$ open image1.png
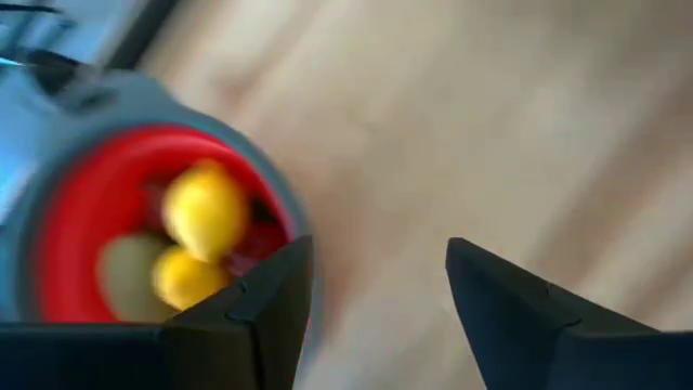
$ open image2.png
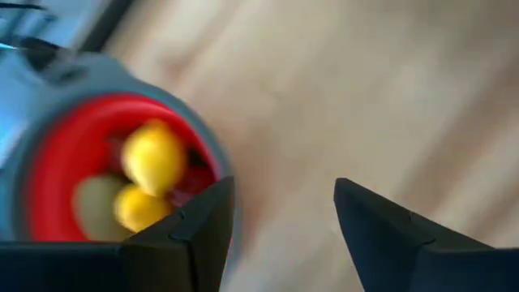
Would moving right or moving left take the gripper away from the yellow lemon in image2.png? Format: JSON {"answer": "right"}
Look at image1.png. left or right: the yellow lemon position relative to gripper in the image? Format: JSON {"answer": "left"}
